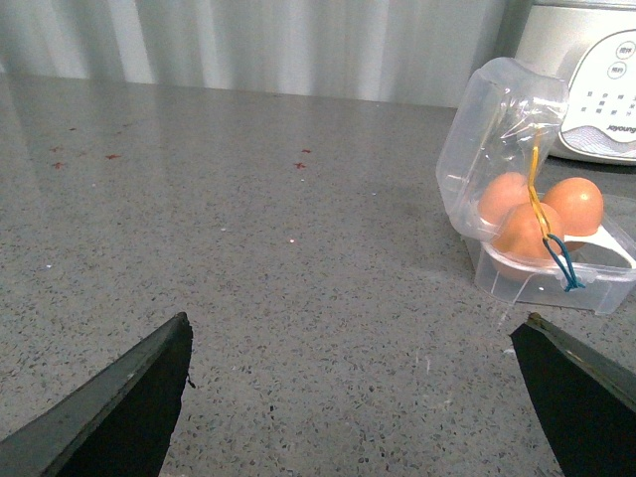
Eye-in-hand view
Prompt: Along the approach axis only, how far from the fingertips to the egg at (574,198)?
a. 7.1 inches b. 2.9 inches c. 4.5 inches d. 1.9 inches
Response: a

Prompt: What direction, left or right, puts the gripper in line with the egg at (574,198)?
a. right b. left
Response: a

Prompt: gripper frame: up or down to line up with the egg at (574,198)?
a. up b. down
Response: b

